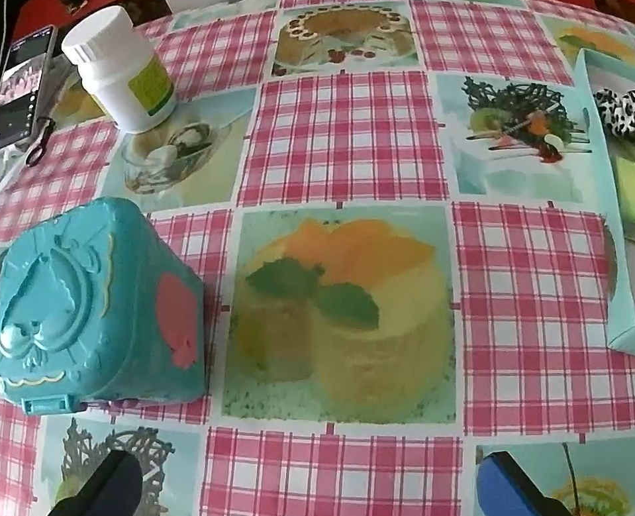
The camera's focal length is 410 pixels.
I'd like to know how much farther the white pill bottle at x=120, y=70 is than the teal box at x=89, y=301 from where the camera is.
~11.7 centimeters
Guess how far the shallow teal tray at x=614, y=255 is from the lens.
~16.5 centimeters
Say the depth of the phone at x=21, y=86.
~34.2 centimeters
Between the spot at pixel x=514, y=128 and the spot at pixel x=397, y=10, which is nearer the lens?
The spot at pixel x=514, y=128
Of the spot at pixel x=458, y=232 and the spot at pixel x=373, y=505, which has the smaller depth?
The spot at pixel x=373, y=505
